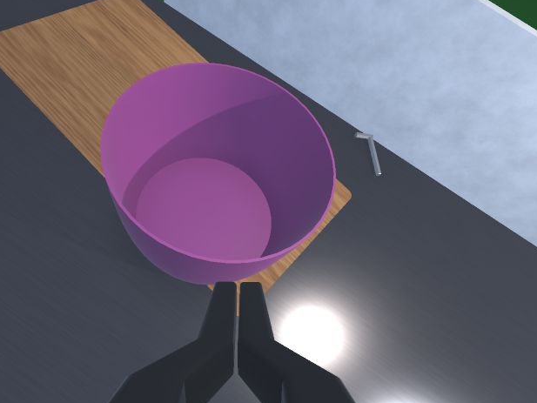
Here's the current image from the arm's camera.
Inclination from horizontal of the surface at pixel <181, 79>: 90 deg
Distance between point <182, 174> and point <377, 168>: 27 cm
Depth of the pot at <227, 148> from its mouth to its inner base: 13 cm
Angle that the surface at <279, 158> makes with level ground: 85 deg
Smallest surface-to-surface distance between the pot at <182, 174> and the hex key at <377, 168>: 17 cm
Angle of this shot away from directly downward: 33 deg
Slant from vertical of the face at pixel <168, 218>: 90 deg
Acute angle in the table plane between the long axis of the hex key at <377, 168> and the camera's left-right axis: 86 deg
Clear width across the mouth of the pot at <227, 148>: 18 cm
